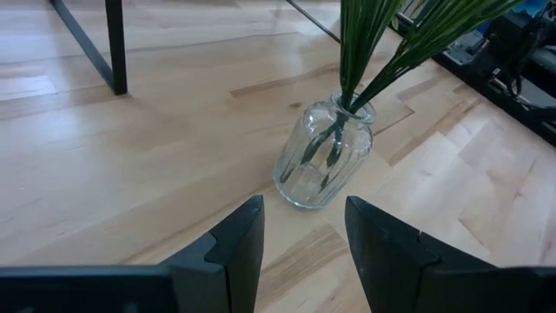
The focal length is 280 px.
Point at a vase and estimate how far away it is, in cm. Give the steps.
Pixel: (328, 144)
Edge pixels: (291, 133), (358, 168)
Size in pixels = √((358 − 291)² + (168 − 133)²) = 76 px
Physical size ≈ 5.7 cm
Depth = focal length × physical size ÷ size in pixels = 280 × 5.7 ÷ 76 = 21.0 cm
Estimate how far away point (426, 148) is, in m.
0.381
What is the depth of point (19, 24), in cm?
27.3
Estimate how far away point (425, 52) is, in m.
0.173
